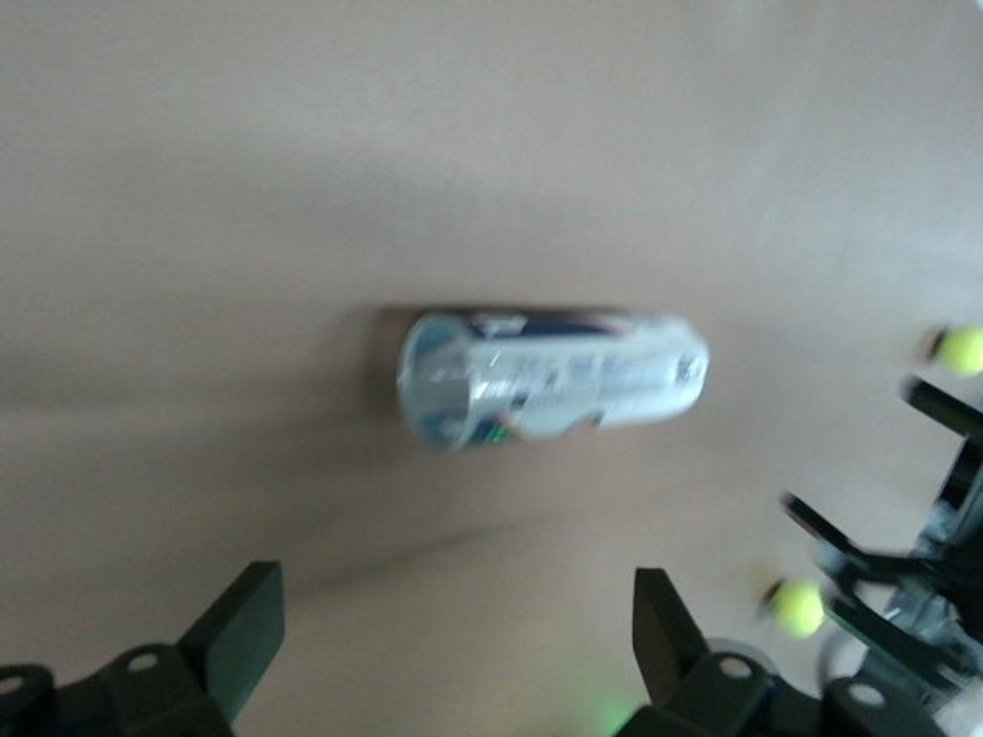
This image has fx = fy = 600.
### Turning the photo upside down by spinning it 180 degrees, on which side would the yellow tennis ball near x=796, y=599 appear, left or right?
left

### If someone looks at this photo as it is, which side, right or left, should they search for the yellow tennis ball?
right

